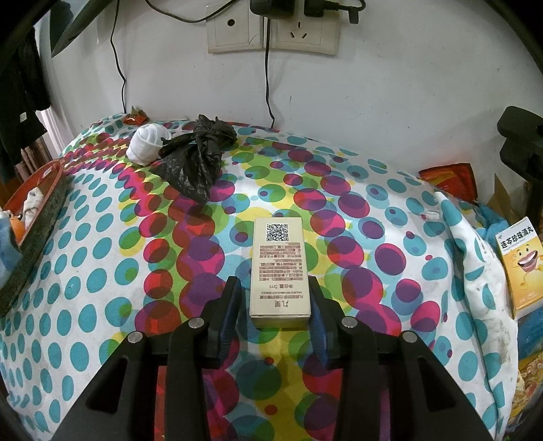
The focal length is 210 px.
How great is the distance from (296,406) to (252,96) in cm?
31.5

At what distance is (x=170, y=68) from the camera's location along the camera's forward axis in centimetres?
23.3

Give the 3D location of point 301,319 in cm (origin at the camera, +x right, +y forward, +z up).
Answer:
(1.5, 9.3, -4.2)

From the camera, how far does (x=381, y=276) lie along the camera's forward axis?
130 millimetres

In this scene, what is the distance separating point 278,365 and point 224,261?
0.250ft

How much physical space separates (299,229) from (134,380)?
108 millimetres

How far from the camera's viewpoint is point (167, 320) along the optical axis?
0.110 metres

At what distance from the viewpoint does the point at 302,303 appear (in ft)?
0.308

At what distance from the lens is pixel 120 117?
0.329m

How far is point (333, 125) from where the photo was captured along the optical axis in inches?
8.75

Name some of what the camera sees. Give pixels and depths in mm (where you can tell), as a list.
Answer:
- red packet (451, 180)
- wall sockets (275, 31)
- tied black plastic bag (196, 159): 164 mm
- yellow carton (519, 265)
- pale gold box (279, 257): 108 mm
- white rolled sock (148, 144): 195 mm

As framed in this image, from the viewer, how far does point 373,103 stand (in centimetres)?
17.9

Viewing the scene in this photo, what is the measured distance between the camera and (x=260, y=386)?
0.089m

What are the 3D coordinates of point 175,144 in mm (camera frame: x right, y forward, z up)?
(-86, 162, 77)

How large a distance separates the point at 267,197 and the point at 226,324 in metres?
0.122

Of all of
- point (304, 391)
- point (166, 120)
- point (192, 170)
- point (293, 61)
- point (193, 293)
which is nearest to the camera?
point (304, 391)

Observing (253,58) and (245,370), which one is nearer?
(245,370)

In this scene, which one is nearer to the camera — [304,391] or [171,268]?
[304,391]
